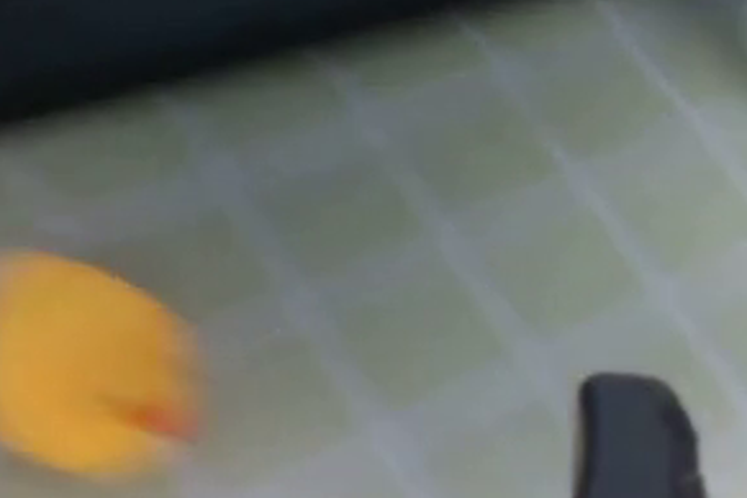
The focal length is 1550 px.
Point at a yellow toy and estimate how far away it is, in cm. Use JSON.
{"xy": [70, 360], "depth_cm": 34.0}
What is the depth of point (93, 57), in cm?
39.9
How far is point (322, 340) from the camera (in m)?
0.393
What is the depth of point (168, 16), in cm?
40.6
